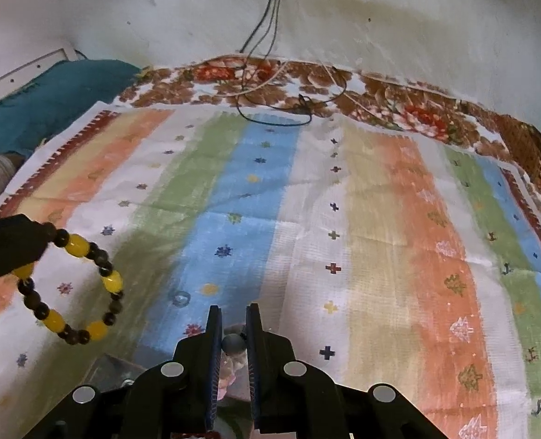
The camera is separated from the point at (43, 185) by 0.469 m.
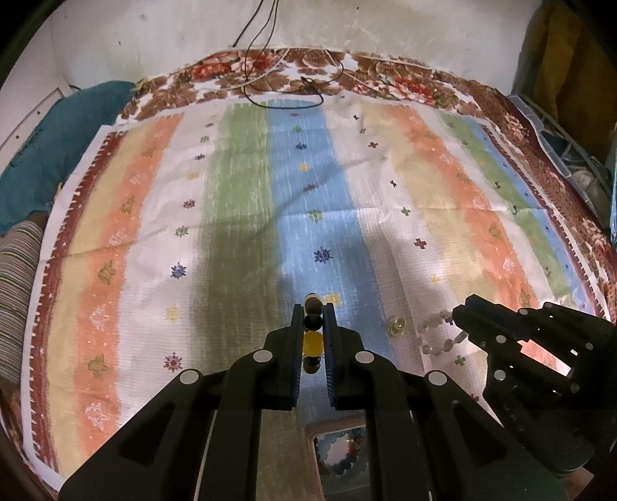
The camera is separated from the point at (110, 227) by 0.286 m.
